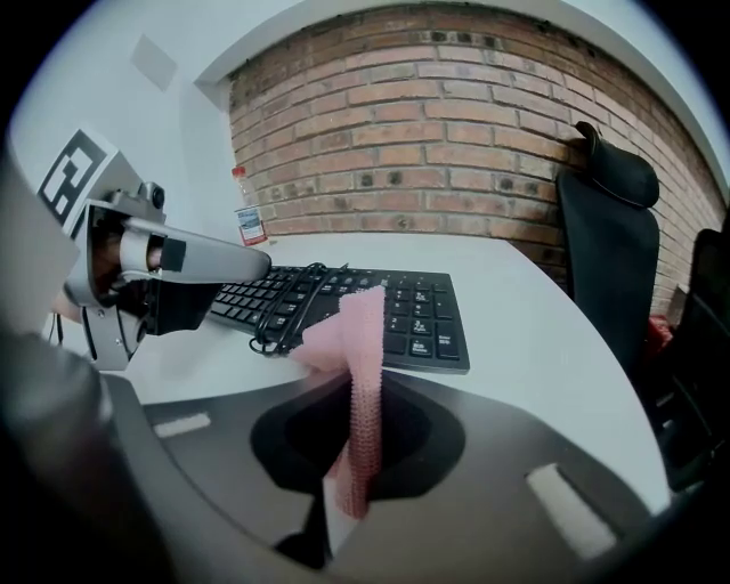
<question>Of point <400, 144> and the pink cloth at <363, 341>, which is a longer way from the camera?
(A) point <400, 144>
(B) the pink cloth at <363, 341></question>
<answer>(A)</answer>
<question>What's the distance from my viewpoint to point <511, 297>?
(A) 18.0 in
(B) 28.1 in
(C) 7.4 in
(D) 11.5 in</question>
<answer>(C)</answer>
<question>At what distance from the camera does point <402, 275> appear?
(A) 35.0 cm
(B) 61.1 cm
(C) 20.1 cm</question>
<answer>(C)</answer>
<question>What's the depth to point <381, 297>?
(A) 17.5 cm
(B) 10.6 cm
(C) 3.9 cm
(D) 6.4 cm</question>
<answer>(B)</answer>
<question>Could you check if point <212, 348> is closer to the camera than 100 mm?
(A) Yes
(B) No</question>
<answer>(B)</answer>
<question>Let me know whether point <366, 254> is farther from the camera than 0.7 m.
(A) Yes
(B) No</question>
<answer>(B)</answer>
